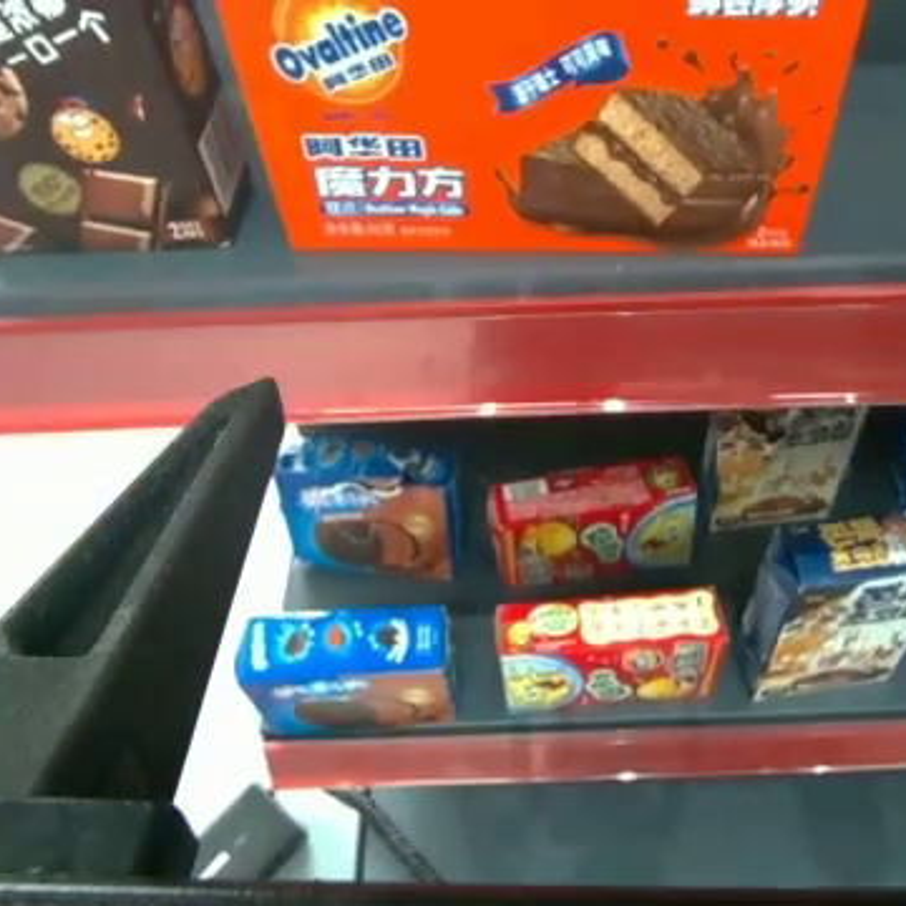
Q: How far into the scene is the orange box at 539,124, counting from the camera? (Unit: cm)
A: 23.6 centimeters
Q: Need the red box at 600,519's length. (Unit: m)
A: 0.144 meters
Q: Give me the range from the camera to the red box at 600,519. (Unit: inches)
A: 22.9 inches
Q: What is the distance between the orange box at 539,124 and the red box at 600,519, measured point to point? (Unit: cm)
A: 37.4 centimeters
